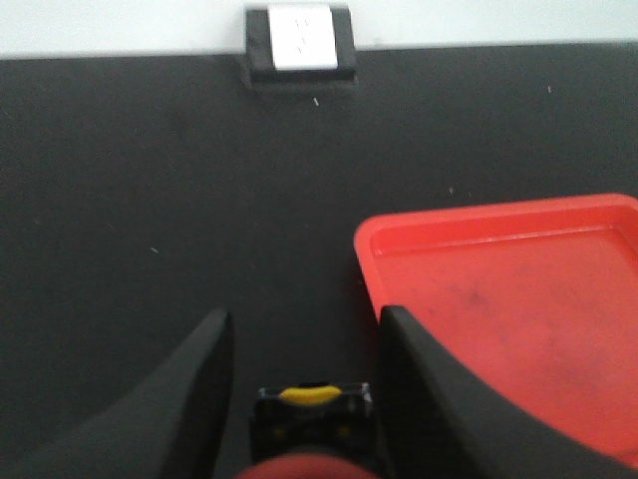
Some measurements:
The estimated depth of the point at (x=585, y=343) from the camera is 45 cm.
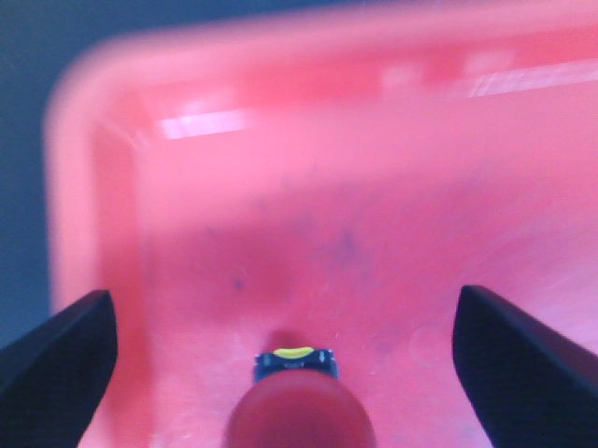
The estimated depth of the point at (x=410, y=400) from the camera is 20 cm.
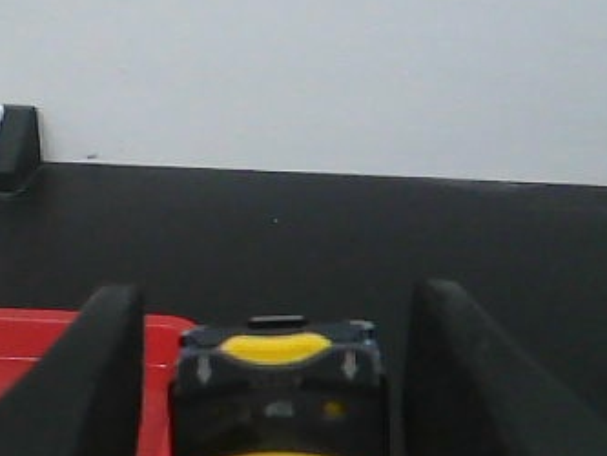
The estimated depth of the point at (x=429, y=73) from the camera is 97 cm.
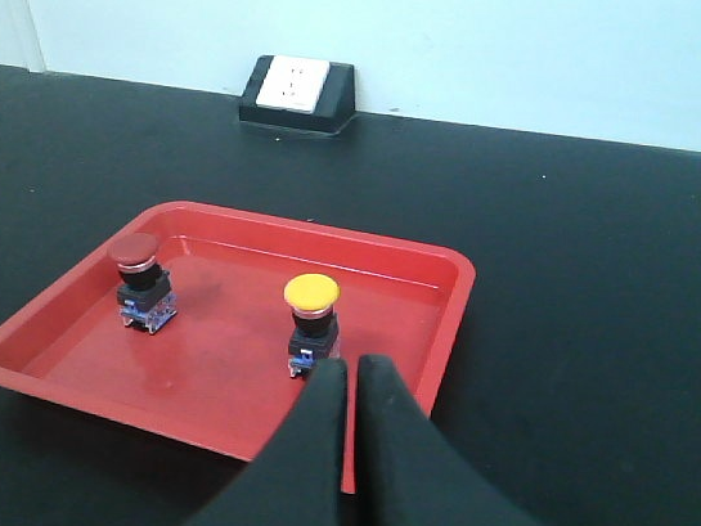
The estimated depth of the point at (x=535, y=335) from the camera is 52 cm.
